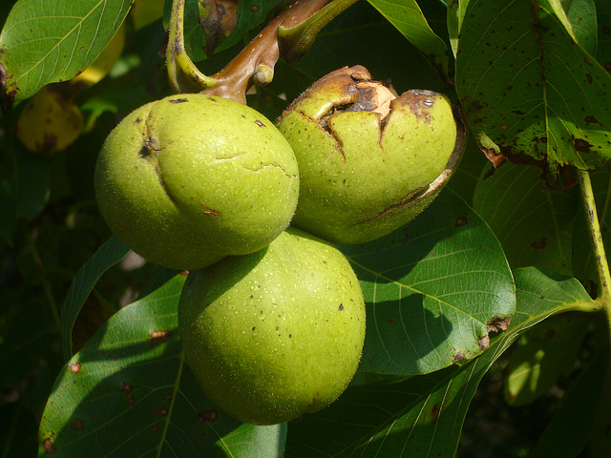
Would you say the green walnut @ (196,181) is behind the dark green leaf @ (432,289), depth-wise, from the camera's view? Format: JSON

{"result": false}

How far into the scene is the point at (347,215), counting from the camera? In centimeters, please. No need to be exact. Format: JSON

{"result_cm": 23}

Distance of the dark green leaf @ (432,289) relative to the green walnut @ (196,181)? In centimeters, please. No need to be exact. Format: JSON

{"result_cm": 9}

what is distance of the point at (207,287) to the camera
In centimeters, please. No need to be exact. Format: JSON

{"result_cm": 22}

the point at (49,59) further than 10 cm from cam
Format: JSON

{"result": true}

